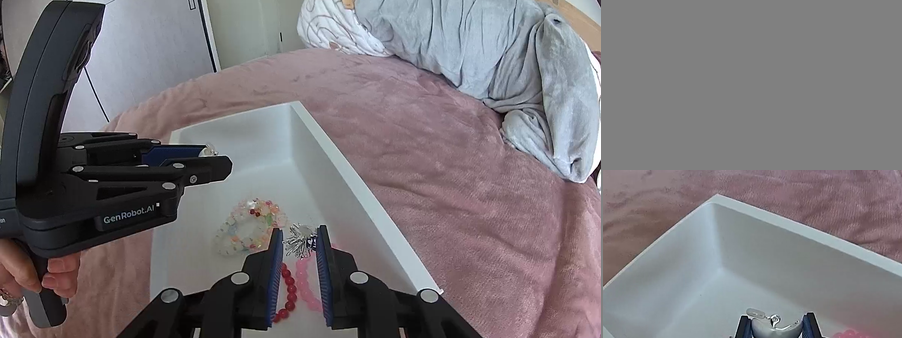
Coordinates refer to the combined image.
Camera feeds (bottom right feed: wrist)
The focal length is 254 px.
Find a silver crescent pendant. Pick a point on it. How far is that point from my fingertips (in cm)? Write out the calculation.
Where the fingertips would meet: at (772, 325), depth ≈ 13.1 cm
Silver crescent pendant: at (776, 336), depth ≈ 11.4 cm
Ahead = object depth - fingertip depth = 11.4 - 13.1 = -1.7 cm
Right of the fingertips ≈ 0.2 cm
Down from the fingertips ≈ 0.1 cm
Straight-line distance = sqrt(ahead^2 + right^2 + down^2) = sqrt((-1.7)^2 + 0.2^2 + 0.1^2) = 1.7 cm
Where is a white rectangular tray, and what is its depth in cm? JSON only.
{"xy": [812, 239], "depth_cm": 20.9}
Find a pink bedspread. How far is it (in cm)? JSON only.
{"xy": [853, 173], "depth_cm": 46.3}
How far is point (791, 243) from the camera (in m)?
0.22
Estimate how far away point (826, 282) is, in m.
0.23
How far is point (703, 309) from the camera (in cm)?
27.1
